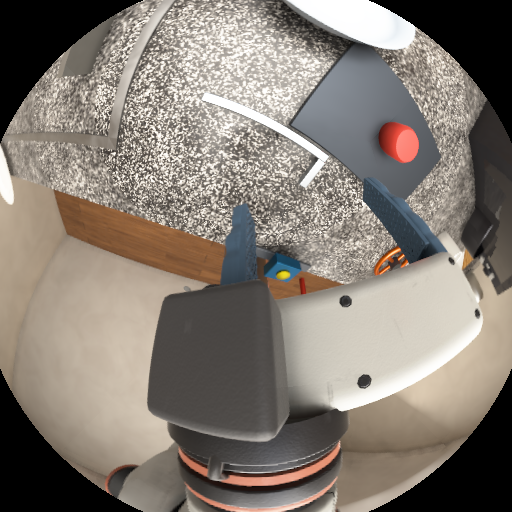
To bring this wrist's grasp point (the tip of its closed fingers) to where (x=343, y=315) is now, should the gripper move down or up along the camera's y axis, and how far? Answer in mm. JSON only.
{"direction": "down", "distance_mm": 52}

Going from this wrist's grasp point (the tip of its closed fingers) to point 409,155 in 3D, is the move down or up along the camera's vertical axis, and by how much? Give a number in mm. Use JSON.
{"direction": "up", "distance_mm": 101}

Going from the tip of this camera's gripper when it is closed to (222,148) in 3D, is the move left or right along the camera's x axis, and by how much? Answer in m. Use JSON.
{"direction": "left", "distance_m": 0.041}

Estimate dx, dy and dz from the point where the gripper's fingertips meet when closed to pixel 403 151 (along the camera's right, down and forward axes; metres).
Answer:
(0.195, -0.101, -0.005)

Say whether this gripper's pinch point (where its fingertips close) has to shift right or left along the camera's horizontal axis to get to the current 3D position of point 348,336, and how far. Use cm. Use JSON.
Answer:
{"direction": "right", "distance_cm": 3.0}

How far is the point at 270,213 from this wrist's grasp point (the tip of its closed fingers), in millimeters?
150

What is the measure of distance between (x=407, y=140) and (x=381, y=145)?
0.043 m

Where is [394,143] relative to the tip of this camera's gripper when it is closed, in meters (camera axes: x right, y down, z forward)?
(0.177, -0.107, -0.007)

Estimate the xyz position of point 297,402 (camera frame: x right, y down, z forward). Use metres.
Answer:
(0.011, 0.040, 0.032)

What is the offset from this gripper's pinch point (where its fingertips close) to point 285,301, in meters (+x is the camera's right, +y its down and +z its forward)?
(0.013, 0.050, -0.077)

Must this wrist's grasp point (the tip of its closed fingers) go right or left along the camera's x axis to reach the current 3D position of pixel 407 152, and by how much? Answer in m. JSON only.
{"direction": "right", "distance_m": 0.203}

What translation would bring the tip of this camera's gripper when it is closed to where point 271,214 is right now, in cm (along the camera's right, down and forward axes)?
(3.0, -3.6, 14.5)

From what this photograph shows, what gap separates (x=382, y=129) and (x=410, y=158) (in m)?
0.055

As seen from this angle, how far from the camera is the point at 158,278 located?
1.803 m

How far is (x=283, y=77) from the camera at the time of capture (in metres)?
0.116

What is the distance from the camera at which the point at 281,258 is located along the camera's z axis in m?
0.314

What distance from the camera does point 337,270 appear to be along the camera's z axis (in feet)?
1.343

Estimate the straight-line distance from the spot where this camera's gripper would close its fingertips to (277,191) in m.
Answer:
0.134

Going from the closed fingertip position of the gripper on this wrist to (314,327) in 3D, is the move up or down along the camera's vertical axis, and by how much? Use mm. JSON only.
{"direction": "down", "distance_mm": 56}

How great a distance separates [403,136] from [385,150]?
0.129 ft
